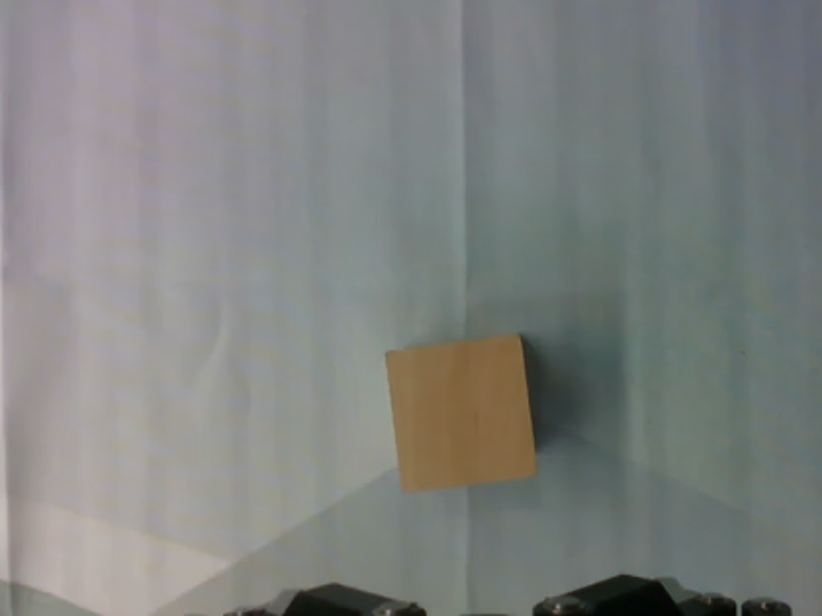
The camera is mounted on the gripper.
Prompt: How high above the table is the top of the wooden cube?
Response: Around 58 millimeters.

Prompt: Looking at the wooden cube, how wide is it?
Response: Around 55 millimeters.

